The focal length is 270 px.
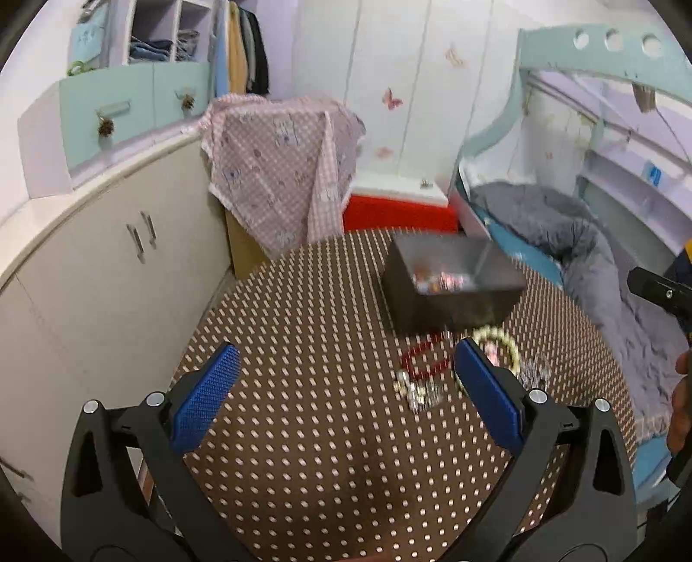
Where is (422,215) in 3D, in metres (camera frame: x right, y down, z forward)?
(0.420, -0.293, 1.440)

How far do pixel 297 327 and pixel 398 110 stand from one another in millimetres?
1560

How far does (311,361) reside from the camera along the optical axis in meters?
0.232

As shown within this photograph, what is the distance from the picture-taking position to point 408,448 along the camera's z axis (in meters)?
0.171

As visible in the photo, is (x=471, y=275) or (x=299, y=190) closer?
(x=471, y=275)

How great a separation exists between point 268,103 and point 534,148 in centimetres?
172.7

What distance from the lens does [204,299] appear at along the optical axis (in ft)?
3.326

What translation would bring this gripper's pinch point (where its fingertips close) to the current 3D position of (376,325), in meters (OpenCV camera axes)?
(0.030, 0.024, 0.139)

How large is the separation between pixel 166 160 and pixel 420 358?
0.830 metres

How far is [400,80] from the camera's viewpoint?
1269 mm

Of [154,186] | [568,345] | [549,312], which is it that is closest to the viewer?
[568,345]

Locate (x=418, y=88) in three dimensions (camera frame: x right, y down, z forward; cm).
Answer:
(42.4, -106.9, 129.2)

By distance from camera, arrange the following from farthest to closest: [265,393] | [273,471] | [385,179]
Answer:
[385,179] > [265,393] > [273,471]

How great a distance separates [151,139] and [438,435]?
39.17 inches

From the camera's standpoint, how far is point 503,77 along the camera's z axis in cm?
115.4

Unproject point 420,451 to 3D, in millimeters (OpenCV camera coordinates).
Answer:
(57, 143, 167)

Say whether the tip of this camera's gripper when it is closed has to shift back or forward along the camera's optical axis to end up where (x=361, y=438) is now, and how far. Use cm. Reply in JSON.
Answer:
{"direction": "forward", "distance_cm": 4.5}

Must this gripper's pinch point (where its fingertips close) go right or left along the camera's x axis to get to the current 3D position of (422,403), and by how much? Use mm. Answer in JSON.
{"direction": "right", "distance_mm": 65}

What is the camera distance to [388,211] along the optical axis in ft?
4.700

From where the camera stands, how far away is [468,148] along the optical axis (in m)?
1.471

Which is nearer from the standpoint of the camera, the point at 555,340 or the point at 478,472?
the point at 478,472

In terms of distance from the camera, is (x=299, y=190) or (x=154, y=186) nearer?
(x=154, y=186)

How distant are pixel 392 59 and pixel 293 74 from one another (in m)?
0.586

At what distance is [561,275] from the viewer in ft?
2.955

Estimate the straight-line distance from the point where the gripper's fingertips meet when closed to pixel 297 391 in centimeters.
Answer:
10.7

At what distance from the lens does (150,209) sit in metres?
0.592

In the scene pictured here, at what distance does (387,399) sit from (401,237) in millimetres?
169
